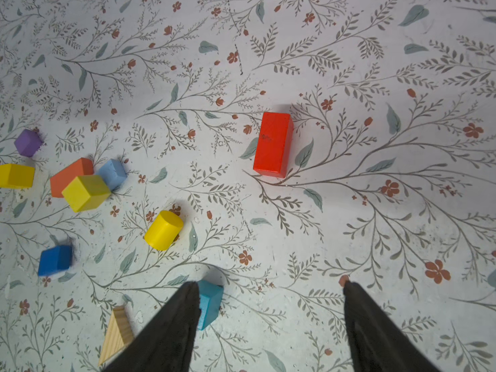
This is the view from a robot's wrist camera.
- Which way would you flick the yellow cylinder located at [164, 228], left or right from the camera's view, to widen its gap to the skewed top yellow cube located at [86, 192]?
- right
- Suppose the yellow cylinder located at [164, 228] is pushed on its left side, camera view. Does it slide toward the skewed top yellow cube located at [86, 192]?
- no
- From the camera's view, is it false that the blue cube located at [55, 261] is to the left of the gripper?
- no
